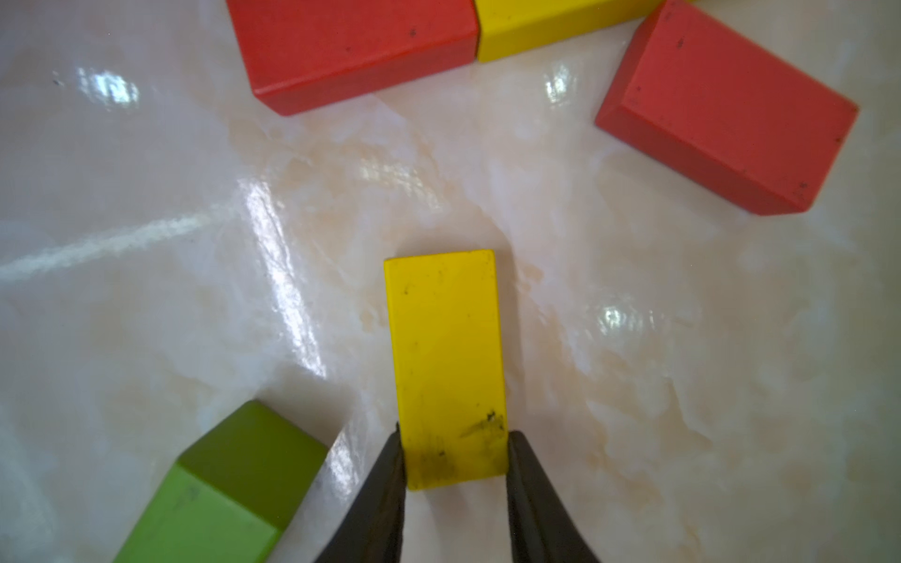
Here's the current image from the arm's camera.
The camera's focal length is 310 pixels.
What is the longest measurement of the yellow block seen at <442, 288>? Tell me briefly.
The object referred to as the yellow block seen at <442, 288> is roughly 58 mm long.
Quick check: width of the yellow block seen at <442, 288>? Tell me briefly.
The real-world width of the yellow block seen at <442, 288> is close to 29 mm.
